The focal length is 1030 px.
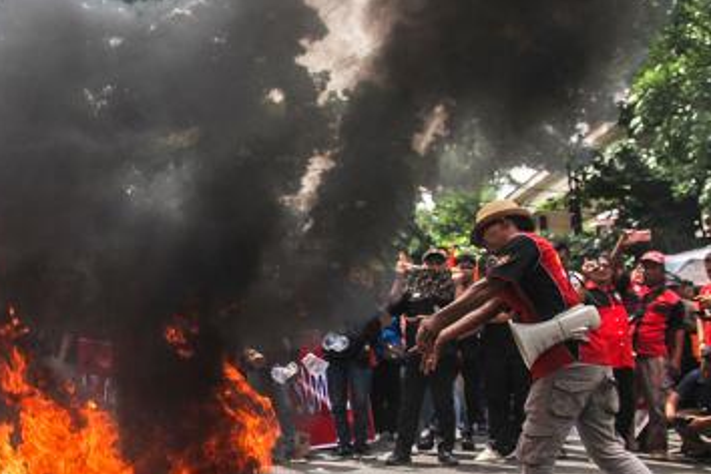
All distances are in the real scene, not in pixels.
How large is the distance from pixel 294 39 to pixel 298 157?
0.79 metres

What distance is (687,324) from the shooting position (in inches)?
414

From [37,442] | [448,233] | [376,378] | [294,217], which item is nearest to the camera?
[37,442]

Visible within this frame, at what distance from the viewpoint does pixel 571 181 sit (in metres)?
17.1

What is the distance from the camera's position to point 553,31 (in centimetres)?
648

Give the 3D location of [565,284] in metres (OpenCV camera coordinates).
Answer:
(1.10, 0.25, 5.43)

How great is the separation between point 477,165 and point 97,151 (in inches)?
98.6

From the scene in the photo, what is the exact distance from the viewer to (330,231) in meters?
6.23

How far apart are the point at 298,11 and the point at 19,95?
5.80 feet

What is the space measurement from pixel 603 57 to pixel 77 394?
3876 millimetres

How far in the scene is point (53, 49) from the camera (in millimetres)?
6134

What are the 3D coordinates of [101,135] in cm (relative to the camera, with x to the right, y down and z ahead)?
(-148, -59, 594)

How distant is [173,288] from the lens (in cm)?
547

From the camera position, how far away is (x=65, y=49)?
20.1 feet

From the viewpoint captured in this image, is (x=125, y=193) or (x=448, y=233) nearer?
(x=125, y=193)

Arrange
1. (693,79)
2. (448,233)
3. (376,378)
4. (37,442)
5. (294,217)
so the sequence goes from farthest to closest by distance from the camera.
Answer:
(448,233) > (693,79) > (376,378) > (294,217) > (37,442)

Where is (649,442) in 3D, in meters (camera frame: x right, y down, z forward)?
(2.77, 1.94, 9.79)

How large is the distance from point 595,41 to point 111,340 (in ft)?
11.6

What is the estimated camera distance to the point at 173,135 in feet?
19.6

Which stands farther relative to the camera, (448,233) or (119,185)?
(448,233)

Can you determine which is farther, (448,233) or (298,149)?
(448,233)

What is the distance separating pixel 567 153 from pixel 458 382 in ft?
14.3

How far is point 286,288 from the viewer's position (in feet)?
19.9
